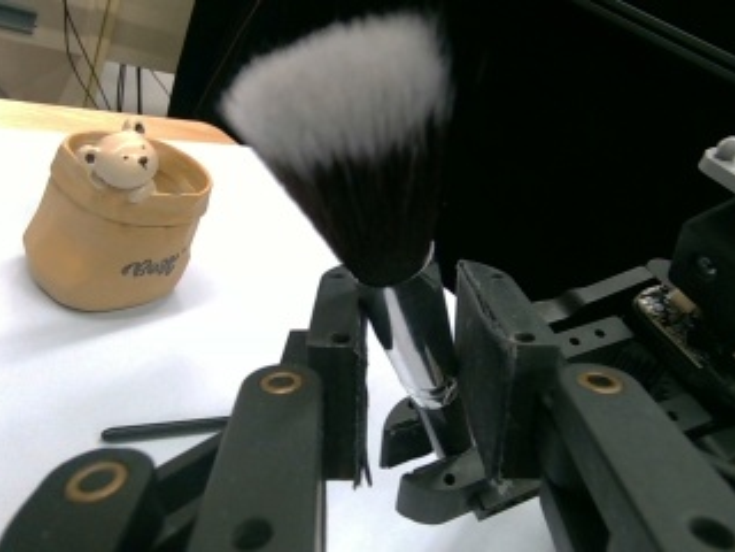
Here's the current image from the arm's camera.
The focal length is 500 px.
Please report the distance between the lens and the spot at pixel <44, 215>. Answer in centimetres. ~25.0 centimetres
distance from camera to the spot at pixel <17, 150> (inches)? ~14.1 inches
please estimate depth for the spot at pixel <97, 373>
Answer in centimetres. ~23.9 centimetres
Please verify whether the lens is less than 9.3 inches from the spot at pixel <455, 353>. yes
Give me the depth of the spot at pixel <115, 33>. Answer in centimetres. ~140.5 centimetres
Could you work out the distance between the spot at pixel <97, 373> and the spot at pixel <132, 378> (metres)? ~0.016 metres
